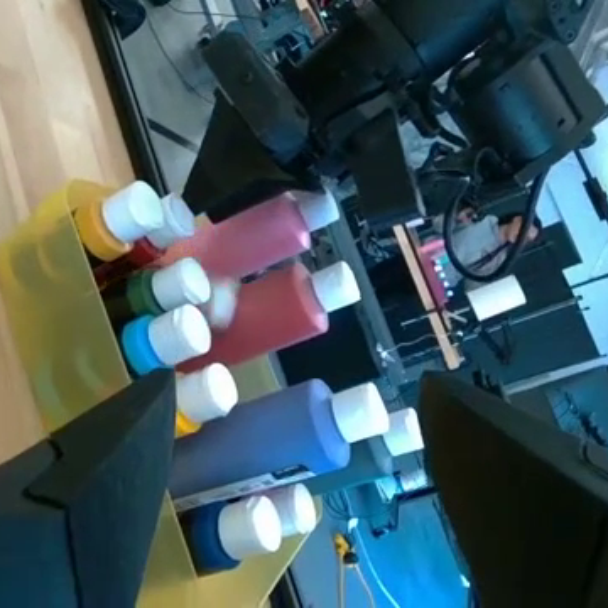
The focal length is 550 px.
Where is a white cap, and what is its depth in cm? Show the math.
Location: (362, 419)
Opposite edges: (352, 389), (368, 437)
Span in pixels = sqrt((368 - 352)^2 + (437 - 389)^2) = 51 px
Physical span ≈ 2.7 cm
Depth = focal length * physical span / span in pixels = 550 * 2.7 / 51 = 29.1 cm
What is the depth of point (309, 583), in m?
2.30
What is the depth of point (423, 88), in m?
0.29
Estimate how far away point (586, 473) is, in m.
0.07
